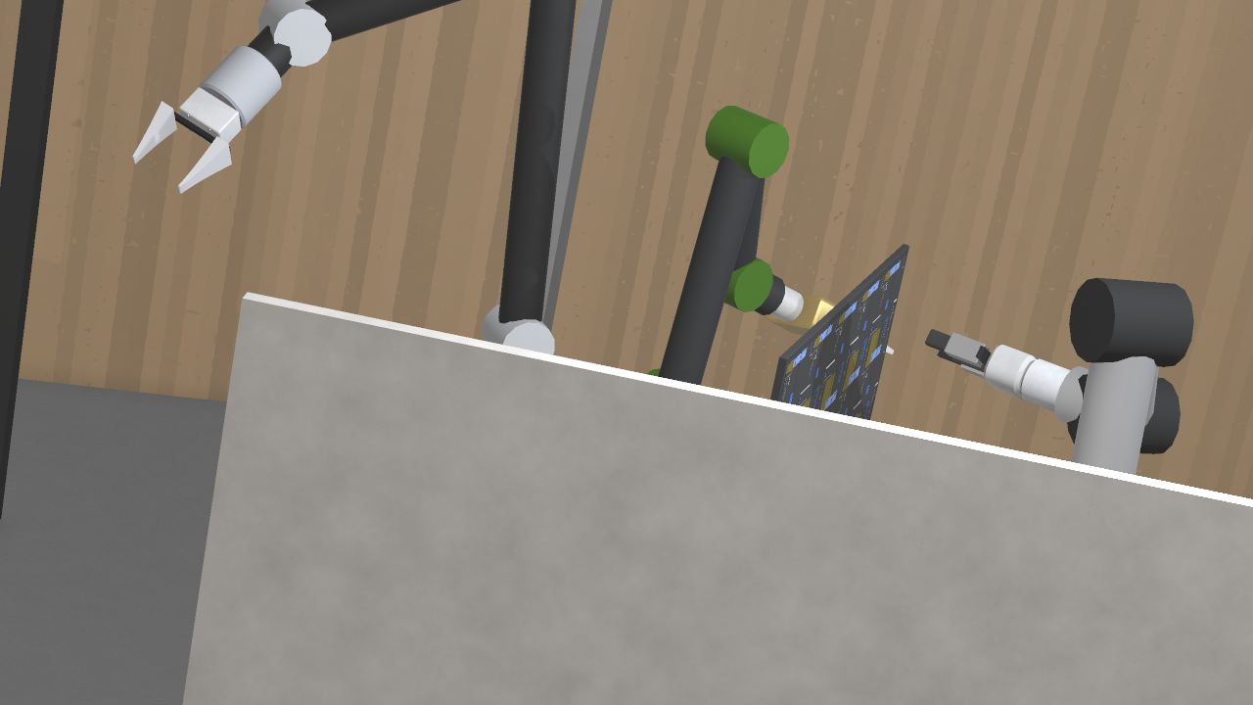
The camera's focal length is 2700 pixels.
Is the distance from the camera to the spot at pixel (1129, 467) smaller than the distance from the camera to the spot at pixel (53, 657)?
yes
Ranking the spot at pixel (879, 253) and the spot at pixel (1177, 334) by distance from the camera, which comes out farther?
the spot at pixel (879, 253)
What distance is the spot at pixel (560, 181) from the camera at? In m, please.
about 4.89 m
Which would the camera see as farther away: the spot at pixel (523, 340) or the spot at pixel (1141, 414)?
the spot at pixel (523, 340)
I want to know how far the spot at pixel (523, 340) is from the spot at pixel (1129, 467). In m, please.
about 0.91 m
